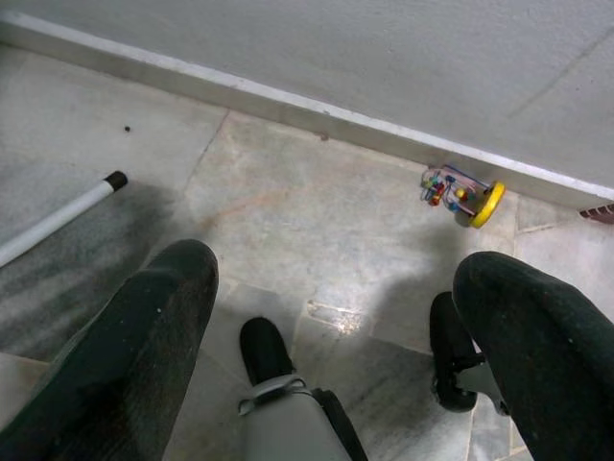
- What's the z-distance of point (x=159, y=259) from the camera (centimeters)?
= 8.6
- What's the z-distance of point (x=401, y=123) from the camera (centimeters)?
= 61.2
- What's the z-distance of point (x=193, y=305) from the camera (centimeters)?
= 8.2
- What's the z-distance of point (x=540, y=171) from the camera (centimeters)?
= 64.1
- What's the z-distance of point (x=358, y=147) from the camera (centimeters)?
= 70.1
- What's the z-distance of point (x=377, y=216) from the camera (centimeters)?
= 69.1
